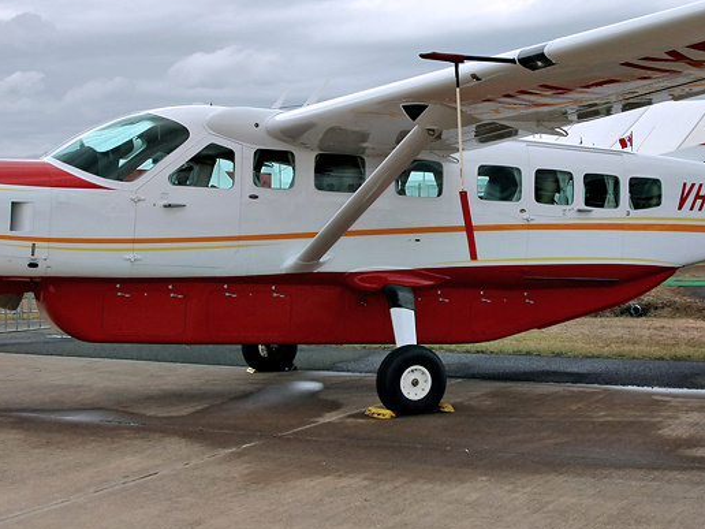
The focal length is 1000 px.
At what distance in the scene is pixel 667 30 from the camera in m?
6.67

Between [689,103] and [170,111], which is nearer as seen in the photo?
[170,111]

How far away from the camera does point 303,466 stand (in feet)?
23.4

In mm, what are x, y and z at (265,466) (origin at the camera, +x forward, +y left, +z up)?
(7164, 602, -1420)

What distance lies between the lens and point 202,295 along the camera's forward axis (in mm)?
9591

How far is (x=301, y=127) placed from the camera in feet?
30.5

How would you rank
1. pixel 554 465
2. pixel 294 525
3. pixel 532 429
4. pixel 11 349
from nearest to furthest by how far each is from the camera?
pixel 294 525, pixel 554 465, pixel 532 429, pixel 11 349

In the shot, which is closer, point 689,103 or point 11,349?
point 11,349

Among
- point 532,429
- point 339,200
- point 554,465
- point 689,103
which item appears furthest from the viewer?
point 689,103

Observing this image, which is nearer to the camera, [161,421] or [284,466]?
[284,466]

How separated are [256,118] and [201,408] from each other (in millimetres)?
2836

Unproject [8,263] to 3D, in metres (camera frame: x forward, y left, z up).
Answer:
(8.89, 2.96, 0.02)

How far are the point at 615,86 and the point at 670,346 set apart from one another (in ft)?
22.6

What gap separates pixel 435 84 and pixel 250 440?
10.7 ft

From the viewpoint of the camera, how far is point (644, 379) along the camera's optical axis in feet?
36.1

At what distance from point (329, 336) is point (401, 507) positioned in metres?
4.18

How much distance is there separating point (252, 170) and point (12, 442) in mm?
3190

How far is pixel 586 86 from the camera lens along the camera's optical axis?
26.3 ft

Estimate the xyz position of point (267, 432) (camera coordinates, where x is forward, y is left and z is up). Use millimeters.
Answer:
(8462, 702, -1396)

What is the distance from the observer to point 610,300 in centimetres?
1098

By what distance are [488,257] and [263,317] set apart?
242 cm

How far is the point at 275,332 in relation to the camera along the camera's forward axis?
32.3 ft

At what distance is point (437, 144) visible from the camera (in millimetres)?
9818
